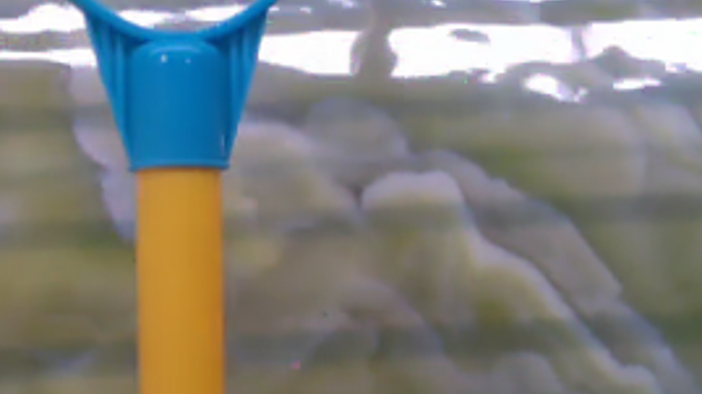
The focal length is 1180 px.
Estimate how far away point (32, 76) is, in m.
0.38
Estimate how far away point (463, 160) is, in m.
0.38
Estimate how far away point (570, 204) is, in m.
0.37
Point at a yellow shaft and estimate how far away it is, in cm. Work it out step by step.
Pixel: (181, 207)
Opposite edges: (139, 363), (222, 362)
Span in the image = sqrt((222 - 139)^2 + (363 - 362)^2) = 83 px
True span ≈ 1.1 cm
Depth = focal length * true span / span in the image = 1180 * 1.1 / 83 = 15.6 cm
